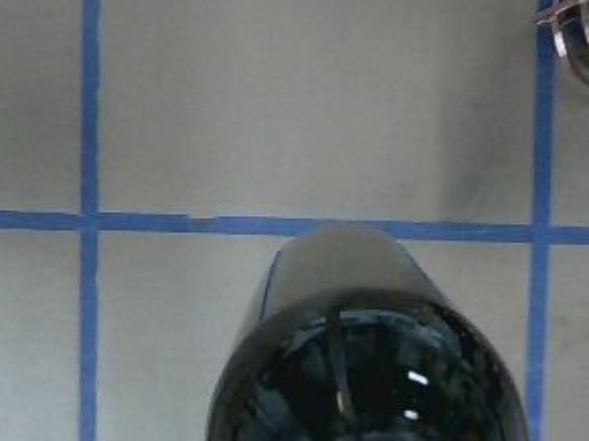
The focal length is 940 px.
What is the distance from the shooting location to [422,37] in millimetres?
491

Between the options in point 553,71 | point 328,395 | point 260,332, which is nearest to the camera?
point 328,395

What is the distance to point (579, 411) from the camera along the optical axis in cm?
50.8

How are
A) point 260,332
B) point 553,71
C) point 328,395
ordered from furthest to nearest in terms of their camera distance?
1. point 553,71
2. point 260,332
3. point 328,395

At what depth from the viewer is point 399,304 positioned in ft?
0.669

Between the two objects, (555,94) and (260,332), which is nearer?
(260,332)

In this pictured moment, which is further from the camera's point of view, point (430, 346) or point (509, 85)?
point (509, 85)

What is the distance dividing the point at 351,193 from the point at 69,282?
0.532 feet

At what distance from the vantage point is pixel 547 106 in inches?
19.32

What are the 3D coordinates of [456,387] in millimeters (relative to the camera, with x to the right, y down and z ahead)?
(33, 34, 192)

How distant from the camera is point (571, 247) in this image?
49.9 centimetres

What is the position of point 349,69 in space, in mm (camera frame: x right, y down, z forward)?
(29, -81, 496)

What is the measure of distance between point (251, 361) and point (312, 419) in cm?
2.5

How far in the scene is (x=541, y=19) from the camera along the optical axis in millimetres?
478

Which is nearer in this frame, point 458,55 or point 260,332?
point 260,332

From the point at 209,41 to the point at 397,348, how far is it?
0.335 meters

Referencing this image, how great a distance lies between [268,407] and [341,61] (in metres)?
0.323

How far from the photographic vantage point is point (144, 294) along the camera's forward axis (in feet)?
1.702

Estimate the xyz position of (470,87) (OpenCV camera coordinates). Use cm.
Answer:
(9.4, -7.1, 49.3)

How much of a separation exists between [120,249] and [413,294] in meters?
0.329

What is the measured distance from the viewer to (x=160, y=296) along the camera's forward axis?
1.700 ft

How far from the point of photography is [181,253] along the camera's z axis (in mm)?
515

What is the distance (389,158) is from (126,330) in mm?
173
